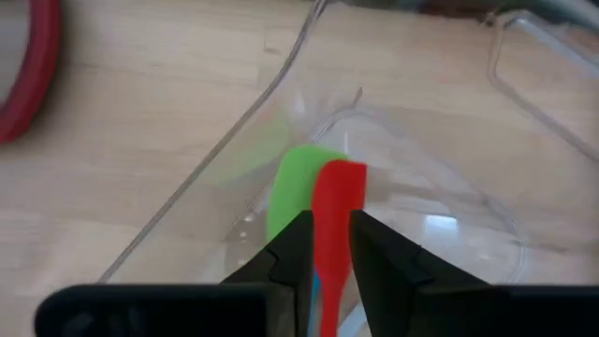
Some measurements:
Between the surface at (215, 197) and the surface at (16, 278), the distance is 13.0 cm.
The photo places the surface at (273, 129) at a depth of 19.1 cm.
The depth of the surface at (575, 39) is 19.4 cm.
